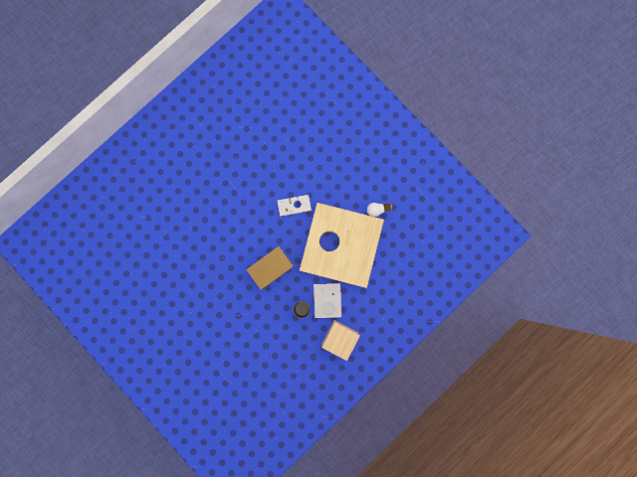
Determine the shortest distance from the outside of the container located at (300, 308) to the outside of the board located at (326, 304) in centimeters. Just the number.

0.9

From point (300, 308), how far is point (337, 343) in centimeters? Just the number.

11.1

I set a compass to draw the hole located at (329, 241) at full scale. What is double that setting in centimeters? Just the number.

4.2

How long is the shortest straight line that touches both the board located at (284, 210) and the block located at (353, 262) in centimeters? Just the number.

0.8

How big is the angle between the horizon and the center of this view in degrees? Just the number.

86

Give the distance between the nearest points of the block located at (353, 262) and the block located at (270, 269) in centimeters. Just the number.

1.4

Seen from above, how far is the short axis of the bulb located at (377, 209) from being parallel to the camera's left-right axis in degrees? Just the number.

82

